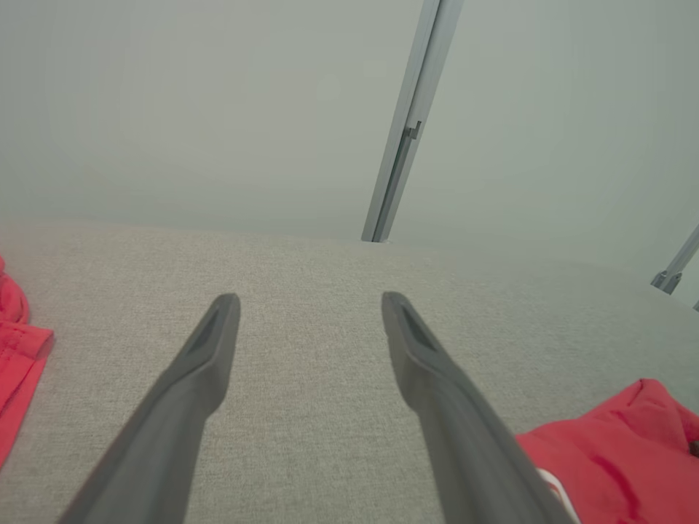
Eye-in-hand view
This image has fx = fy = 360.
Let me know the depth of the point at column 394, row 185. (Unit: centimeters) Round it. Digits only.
79
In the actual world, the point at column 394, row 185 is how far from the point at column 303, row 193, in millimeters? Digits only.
199
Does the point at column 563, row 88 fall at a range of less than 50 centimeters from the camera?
no
